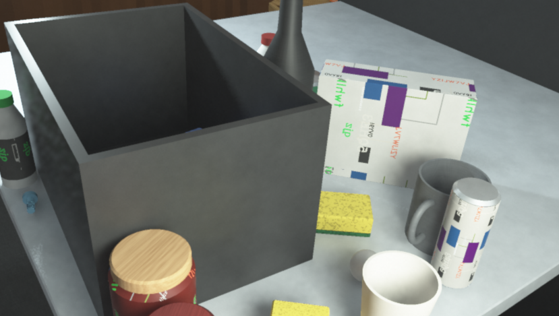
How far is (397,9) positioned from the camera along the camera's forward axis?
4.889 feet

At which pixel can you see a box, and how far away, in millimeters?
[392, 120], 782 millimeters

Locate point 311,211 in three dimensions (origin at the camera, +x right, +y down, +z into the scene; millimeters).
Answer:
(38, 64, 640)

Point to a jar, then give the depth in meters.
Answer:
[150, 273], 0.464 meters

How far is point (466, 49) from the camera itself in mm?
1341

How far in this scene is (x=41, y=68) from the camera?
759 millimetres

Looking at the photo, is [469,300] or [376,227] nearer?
[469,300]

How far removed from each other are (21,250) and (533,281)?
1.756 metres

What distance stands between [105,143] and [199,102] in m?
0.165

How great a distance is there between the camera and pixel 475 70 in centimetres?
125.9

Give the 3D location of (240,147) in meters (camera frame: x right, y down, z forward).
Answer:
(-0.038, -0.011, 0.532)

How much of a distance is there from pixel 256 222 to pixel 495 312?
0.314 metres

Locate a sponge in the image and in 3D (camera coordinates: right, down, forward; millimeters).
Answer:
[344,214], at (87, 75, 719)

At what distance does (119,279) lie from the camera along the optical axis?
1.514 ft

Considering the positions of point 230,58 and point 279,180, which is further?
point 230,58

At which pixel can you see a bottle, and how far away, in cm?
[13,143], 73.7 cm

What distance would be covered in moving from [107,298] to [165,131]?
42.5 cm

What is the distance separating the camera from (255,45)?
1.307 meters

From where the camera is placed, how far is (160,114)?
897mm

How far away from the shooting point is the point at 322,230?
0.728 metres

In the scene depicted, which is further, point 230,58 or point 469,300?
point 230,58
